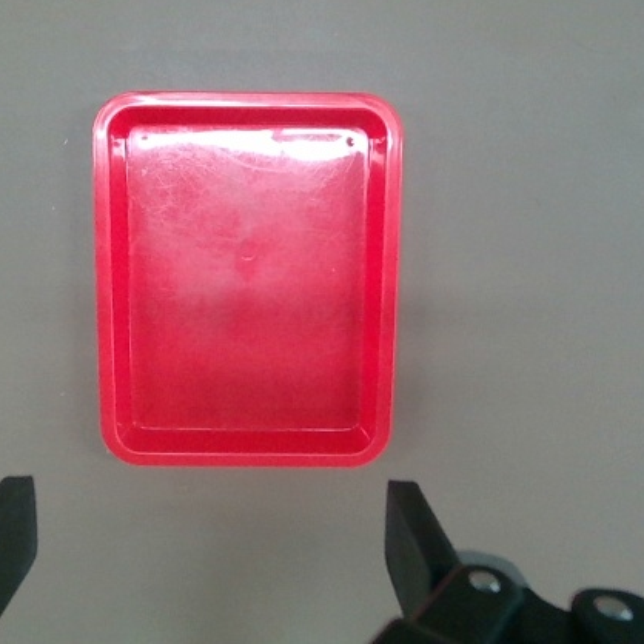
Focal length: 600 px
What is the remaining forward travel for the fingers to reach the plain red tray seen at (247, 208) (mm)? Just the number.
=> 391
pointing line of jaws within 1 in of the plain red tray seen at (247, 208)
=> No.
